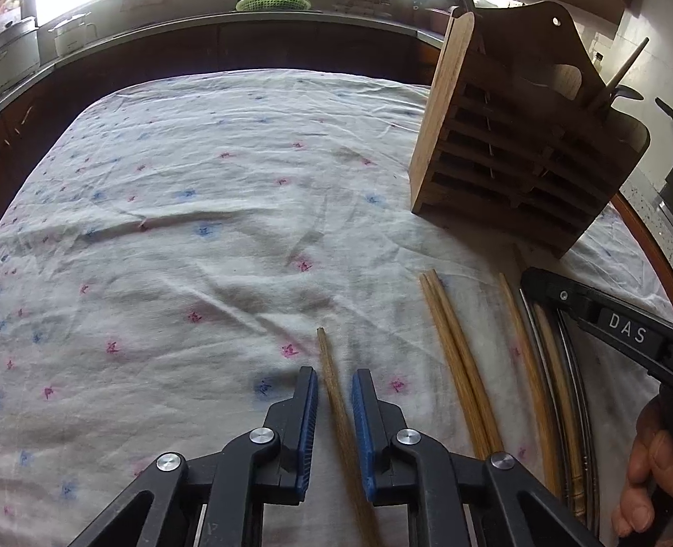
[request] Depth ordering question: the utensil holder @ (x=520, y=159) in front of the point at (x=446, y=544) relative to the camera? True or false?
[reply] false
[request] Point to a flowered white tablecloth.
[reply] (x=180, y=258)
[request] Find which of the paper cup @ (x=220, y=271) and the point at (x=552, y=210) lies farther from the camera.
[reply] not in this picture
